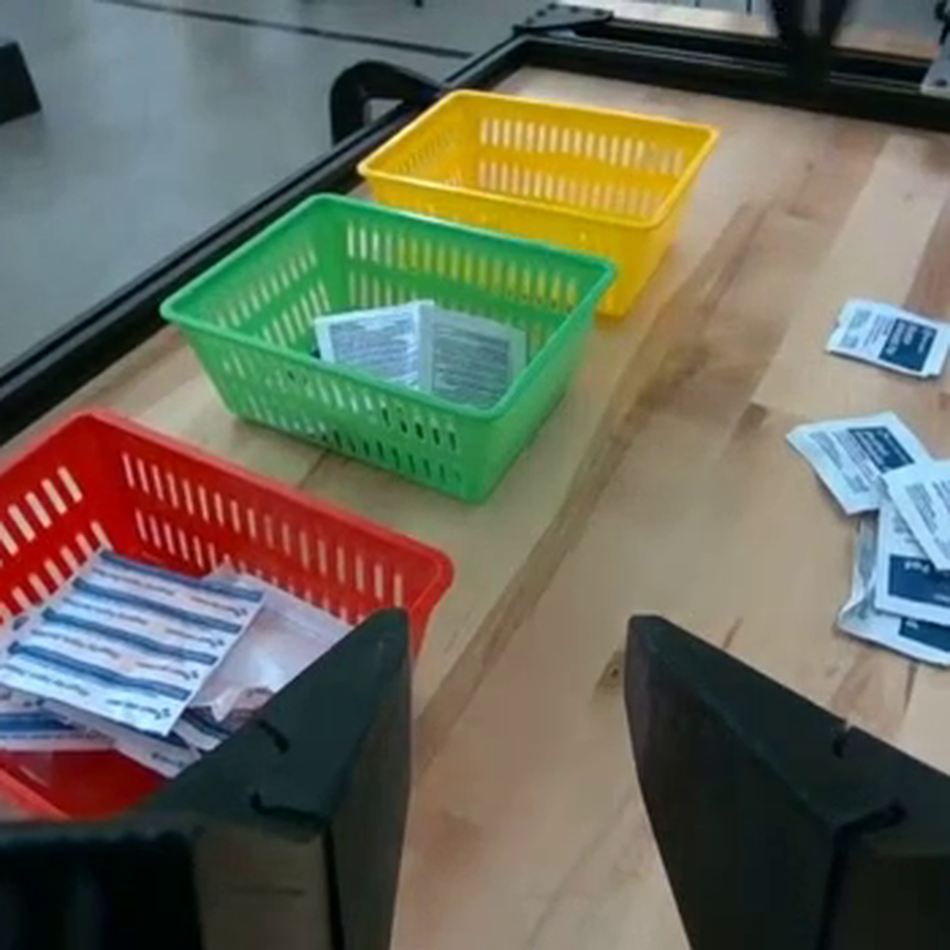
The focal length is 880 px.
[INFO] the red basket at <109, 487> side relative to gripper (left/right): Left
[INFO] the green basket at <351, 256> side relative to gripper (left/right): Left
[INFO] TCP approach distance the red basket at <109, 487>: 20cm
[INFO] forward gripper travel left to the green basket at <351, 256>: 33cm
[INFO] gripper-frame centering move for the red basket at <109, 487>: Left: 13cm, then down: 5cm
